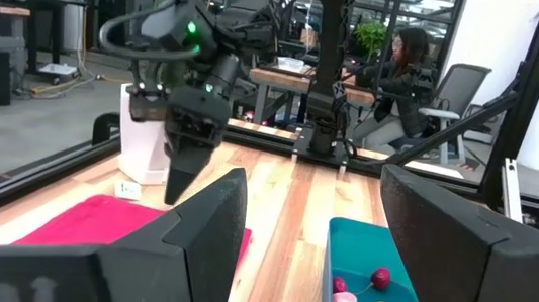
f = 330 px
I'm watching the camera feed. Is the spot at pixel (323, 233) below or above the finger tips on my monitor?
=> below
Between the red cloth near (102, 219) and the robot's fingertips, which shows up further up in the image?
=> the robot's fingertips
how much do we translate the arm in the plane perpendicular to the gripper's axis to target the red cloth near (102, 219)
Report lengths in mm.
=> 238 mm to the left, then 199 mm down
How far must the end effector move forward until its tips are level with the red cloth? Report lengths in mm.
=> 246 mm
